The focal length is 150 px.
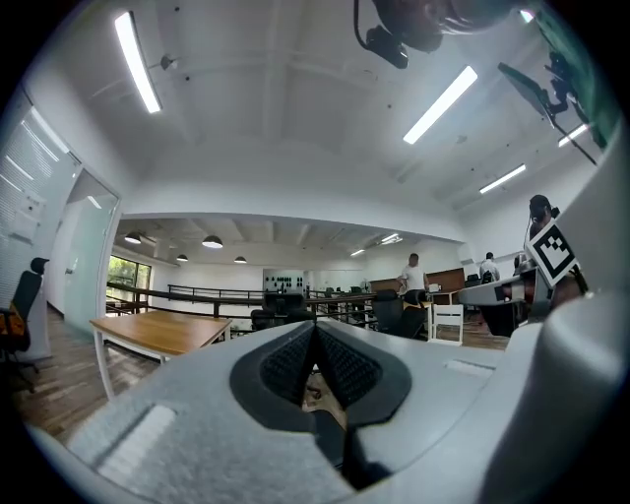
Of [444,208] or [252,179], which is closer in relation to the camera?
[252,179]

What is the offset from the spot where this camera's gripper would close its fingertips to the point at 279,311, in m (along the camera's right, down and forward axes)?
(-0.264, 0.412, 0.927)

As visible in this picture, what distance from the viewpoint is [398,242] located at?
573.8 cm

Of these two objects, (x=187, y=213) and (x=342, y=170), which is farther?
(x=342, y=170)

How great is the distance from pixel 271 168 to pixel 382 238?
16.169ft

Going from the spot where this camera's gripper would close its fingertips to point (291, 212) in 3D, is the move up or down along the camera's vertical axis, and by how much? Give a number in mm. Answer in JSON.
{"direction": "up", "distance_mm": 614}

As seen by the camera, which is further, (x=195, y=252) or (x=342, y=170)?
(x=195, y=252)

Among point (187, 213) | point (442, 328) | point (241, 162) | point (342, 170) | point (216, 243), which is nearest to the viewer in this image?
point (442, 328)

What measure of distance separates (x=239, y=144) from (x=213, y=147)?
52.1cm

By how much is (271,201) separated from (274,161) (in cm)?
84.2

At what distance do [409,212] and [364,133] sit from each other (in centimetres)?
187.4

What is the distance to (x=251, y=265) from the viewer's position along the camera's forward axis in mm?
6020

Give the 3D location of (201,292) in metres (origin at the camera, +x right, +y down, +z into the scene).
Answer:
(-4.807, 1.880, 5.328)

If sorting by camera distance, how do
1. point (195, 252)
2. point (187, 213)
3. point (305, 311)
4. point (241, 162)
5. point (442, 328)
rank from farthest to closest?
point (195, 252) > point (241, 162) > point (187, 213) > point (442, 328) > point (305, 311)

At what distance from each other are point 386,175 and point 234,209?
316.8cm

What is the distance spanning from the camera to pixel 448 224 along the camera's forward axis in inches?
126.43

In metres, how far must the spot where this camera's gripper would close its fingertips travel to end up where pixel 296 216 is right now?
2.167

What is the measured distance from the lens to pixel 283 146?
249.4cm

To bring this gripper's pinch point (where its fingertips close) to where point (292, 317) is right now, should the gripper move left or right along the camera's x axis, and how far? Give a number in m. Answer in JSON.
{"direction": "left", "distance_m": 0.166}

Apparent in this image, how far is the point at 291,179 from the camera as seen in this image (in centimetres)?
234.0

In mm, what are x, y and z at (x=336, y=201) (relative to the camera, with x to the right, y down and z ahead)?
(384, -815, 2434)

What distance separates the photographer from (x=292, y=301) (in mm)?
1079

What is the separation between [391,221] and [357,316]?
2318 mm

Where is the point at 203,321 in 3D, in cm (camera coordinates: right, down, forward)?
(-117.0, 77.0, 126.8)

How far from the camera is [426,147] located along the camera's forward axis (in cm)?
217.3

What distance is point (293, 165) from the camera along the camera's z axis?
2421 millimetres

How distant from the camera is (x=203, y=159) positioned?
2051mm
